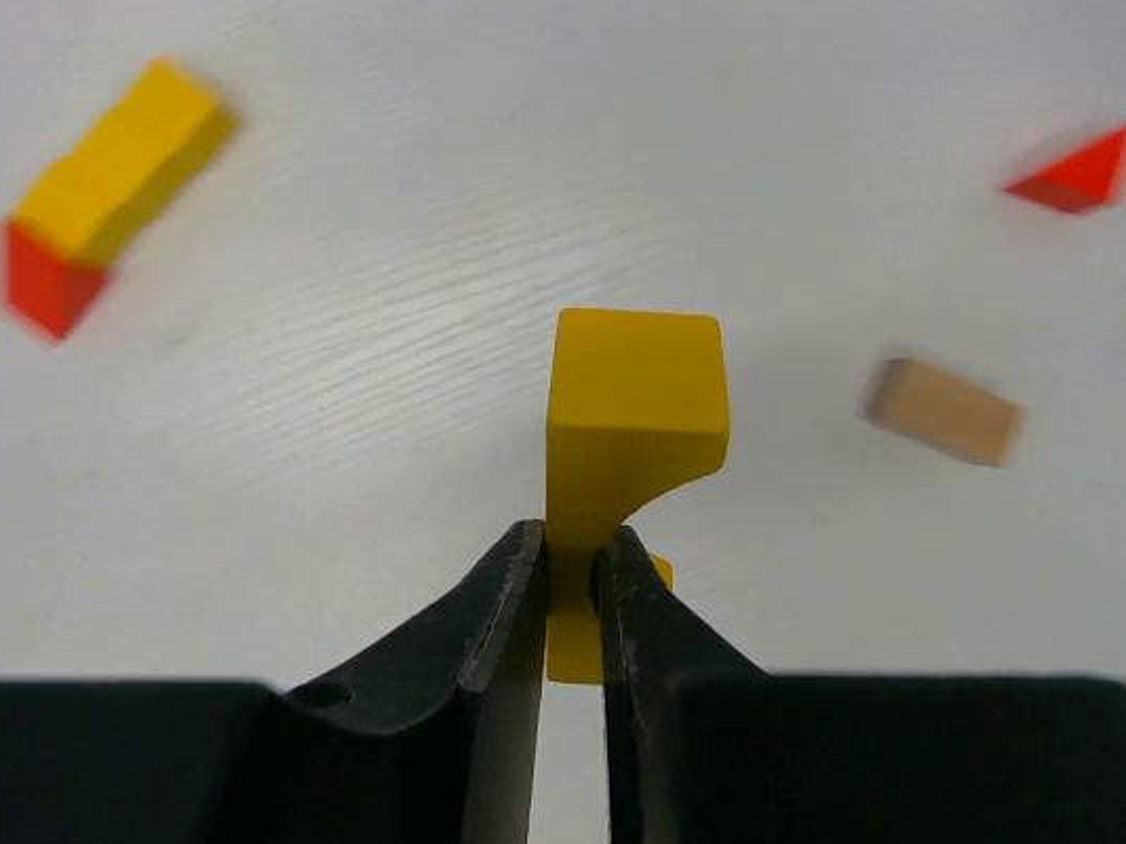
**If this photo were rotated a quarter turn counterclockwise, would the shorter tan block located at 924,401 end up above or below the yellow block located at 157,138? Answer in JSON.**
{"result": "above"}

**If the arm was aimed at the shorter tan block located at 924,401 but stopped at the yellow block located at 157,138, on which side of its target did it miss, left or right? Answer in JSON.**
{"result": "left"}

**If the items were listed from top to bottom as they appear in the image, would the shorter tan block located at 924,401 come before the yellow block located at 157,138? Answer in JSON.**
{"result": "no"}

